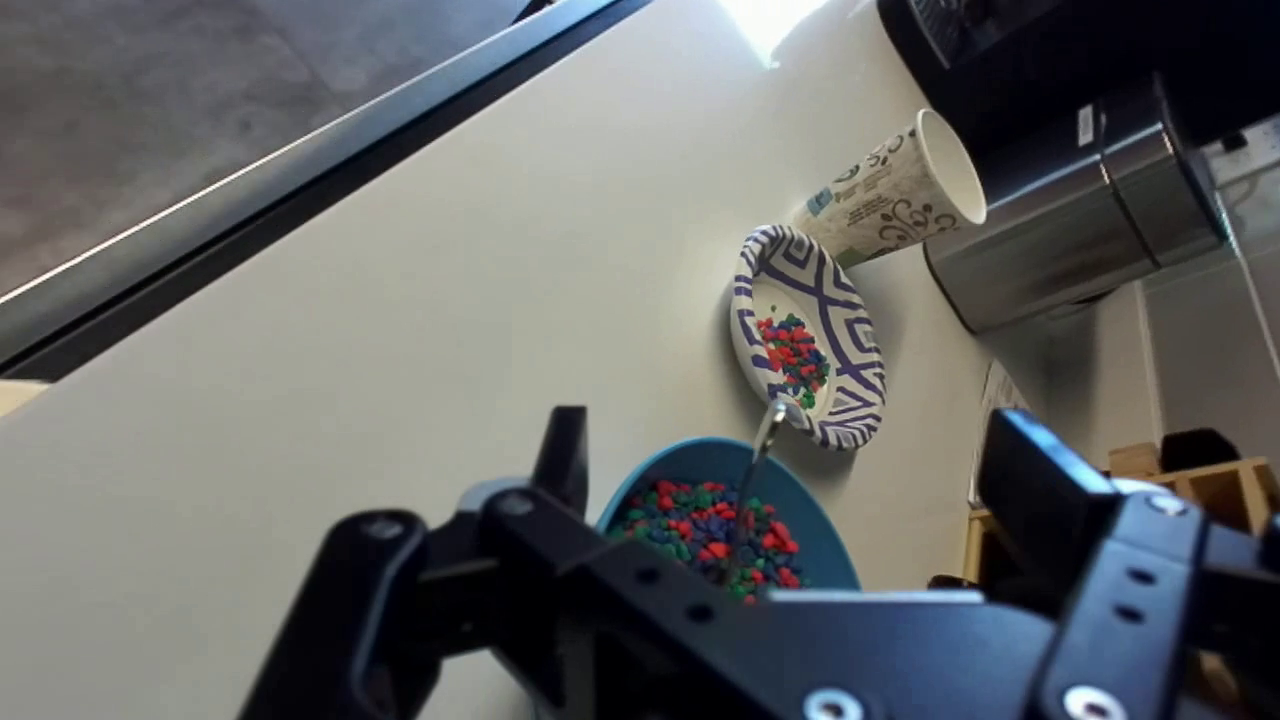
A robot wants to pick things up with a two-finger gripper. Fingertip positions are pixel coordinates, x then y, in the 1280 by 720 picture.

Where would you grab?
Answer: [[728, 220], [765, 297]]

